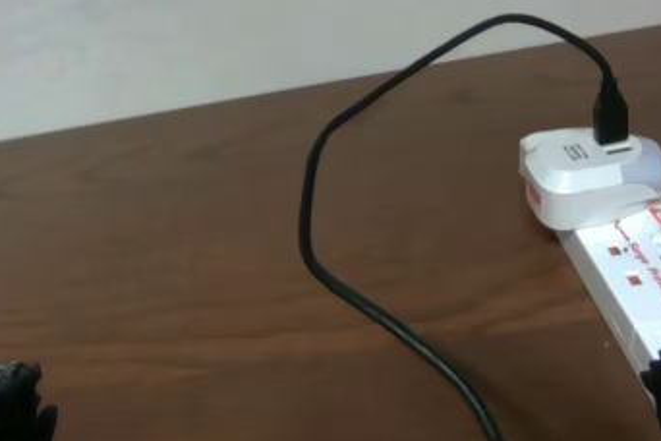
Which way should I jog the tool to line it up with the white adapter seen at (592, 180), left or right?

Right.

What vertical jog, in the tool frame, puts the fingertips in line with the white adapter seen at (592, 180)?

Down 6.6 cm.

